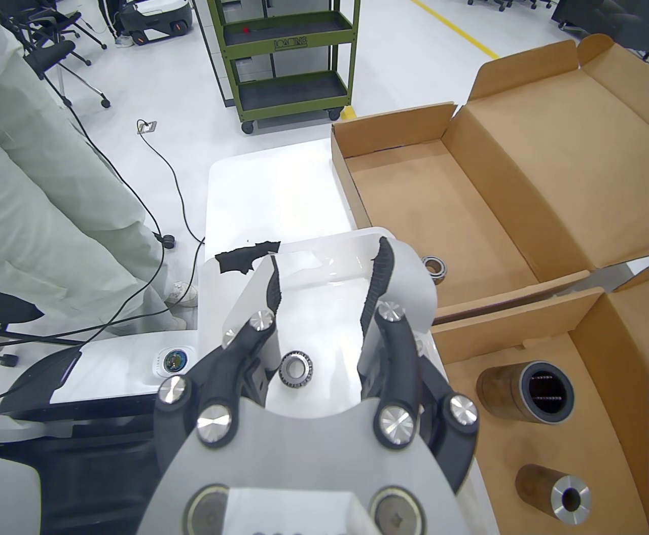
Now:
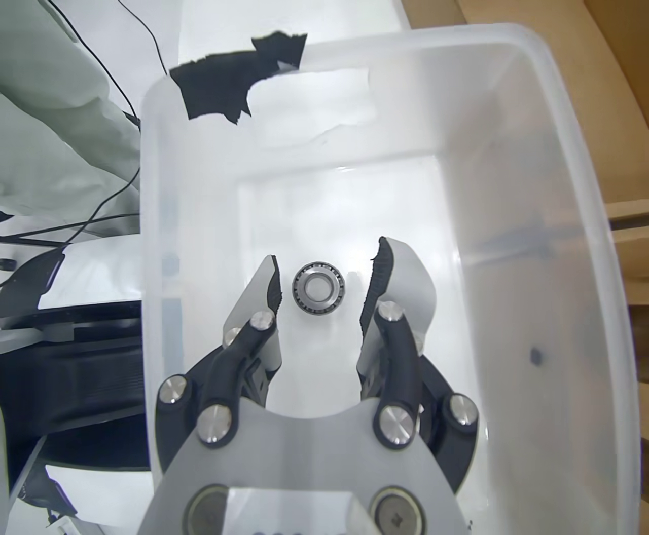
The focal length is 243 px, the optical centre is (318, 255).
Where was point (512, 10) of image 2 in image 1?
[410, 181]
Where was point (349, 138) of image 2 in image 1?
[310, 273]
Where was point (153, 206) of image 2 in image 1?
[204, 325]
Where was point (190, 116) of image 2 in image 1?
[221, 272]
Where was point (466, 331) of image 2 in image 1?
hidden
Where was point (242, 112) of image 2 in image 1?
[249, 270]
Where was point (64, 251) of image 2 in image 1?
[81, 349]
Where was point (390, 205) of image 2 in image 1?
[340, 310]
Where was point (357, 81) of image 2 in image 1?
[318, 232]
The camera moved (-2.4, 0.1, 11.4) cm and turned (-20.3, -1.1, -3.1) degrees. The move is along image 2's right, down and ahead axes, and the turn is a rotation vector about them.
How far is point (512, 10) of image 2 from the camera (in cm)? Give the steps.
Match in image 1: (410, 181)
Lens distortion: too large to triangulate
Depth ≈ 20.1 cm
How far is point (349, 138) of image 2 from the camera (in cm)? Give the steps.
Match in image 1: (310, 273)
Lens distortion: small
Corrected for the turn = (310, 273) rotated by (20.3, 1.1, 3.1) degrees = (316, 185)
Shift in y = 185 - 138 = 47 px
Pixels from centre = 185 - 255 = -70 px
Depth = (focal length × move down - pixels from centre × move ahead) / shift = (243 × 0.1 - (-70) × 11.4) / 47 = (24.3 - (-798)) / 47 = 822.3 / 47 = 17.5 cm
